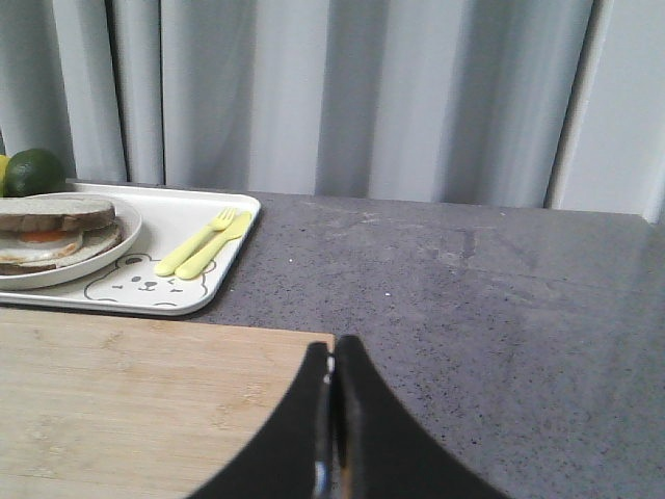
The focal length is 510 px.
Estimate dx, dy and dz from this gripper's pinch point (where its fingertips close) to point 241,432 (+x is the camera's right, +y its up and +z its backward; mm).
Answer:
(-59, -92, -210)

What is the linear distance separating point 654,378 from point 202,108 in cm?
61.0

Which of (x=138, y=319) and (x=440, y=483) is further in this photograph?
(x=138, y=319)

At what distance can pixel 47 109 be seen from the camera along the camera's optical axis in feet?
2.475

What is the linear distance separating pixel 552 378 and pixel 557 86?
1.355ft

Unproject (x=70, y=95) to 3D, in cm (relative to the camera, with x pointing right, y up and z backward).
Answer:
(-35.8, 19.7, -71.3)

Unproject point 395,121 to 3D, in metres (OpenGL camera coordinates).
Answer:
(0.091, 0.161, -0.709)

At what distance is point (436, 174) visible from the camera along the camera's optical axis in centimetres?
73.0

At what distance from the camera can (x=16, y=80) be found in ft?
2.320

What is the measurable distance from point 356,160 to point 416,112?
10.6cm

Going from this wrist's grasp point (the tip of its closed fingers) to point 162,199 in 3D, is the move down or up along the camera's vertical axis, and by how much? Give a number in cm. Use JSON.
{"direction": "up", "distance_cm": 8.4}

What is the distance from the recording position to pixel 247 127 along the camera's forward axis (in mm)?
756

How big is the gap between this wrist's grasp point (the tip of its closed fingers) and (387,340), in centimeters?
33.5

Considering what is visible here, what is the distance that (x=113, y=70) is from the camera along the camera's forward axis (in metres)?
0.699

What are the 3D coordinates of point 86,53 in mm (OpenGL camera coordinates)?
(-315, 239, -671)

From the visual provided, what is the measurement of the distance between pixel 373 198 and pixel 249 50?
26.9 centimetres

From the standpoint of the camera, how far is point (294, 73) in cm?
69.1

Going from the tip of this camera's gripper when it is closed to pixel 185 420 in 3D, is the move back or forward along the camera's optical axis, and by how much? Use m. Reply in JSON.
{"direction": "forward", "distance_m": 0.217}

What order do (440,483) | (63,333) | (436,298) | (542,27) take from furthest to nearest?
(542,27)
(436,298)
(63,333)
(440,483)

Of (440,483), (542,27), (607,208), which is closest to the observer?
(440,483)

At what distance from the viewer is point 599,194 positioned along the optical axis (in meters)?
0.702

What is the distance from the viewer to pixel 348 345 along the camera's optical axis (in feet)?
0.359

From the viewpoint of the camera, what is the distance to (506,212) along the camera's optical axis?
70.0cm

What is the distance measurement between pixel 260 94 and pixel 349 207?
20.6 cm

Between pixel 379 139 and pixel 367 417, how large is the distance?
669 mm

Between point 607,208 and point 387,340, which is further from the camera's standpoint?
point 607,208

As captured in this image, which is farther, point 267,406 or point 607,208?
point 607,208
